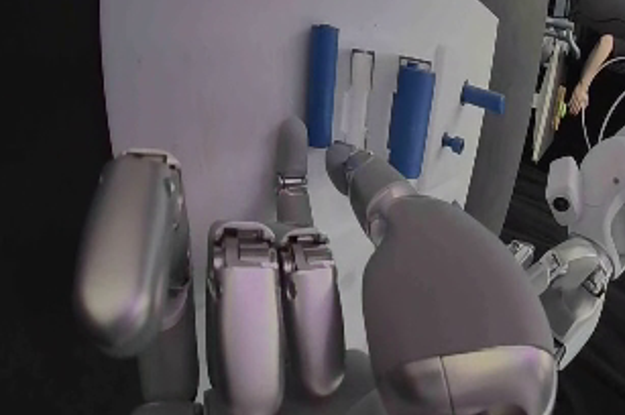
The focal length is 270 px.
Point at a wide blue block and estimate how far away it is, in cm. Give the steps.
Location: (414, 114)
Edges: (390, 116), (429, 121)
Apparent size = sqrt((429 - 390)^2 + (121 - 116)^2) = 39 px
True size ≈ 2.5 cm
Distance = focal length * true size / apparent size = 270 * 2.5 / 39 = 17.3 cm
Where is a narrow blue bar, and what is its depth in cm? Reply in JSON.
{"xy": [322, 82], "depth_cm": 13.3}
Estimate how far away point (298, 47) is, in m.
0.129
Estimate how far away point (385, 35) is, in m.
0.168
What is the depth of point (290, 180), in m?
0.132
